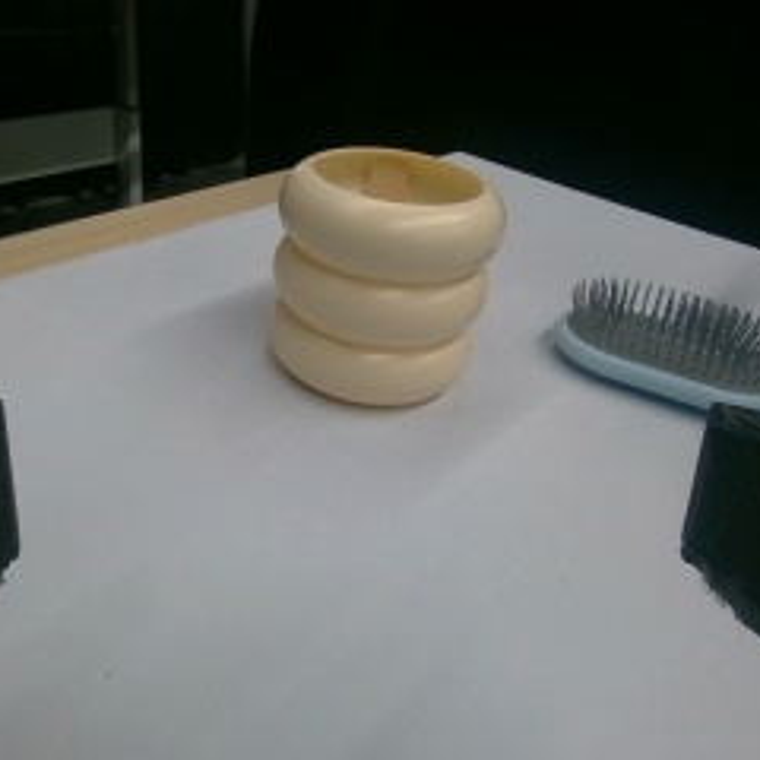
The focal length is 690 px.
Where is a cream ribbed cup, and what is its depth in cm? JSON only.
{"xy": [394, 216], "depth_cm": 27.8}
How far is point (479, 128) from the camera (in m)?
1.423
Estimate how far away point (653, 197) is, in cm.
112.2
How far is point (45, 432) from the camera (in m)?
0.296
